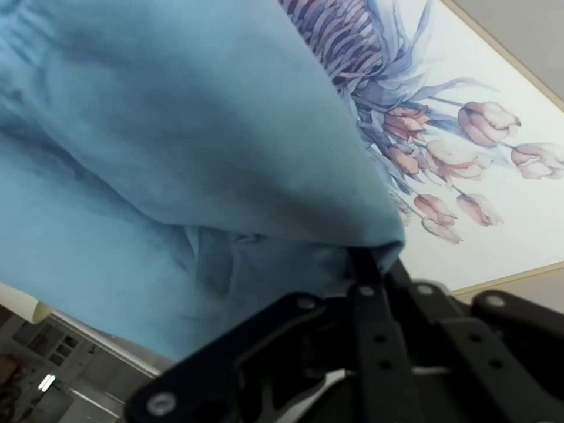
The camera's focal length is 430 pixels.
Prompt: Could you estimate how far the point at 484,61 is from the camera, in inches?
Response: 13

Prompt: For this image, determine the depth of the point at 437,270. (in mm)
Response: 535

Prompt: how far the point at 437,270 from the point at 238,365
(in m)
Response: 0.49

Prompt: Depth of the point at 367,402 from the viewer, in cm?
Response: 7

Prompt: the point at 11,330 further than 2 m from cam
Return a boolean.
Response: true

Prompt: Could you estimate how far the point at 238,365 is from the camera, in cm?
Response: 9

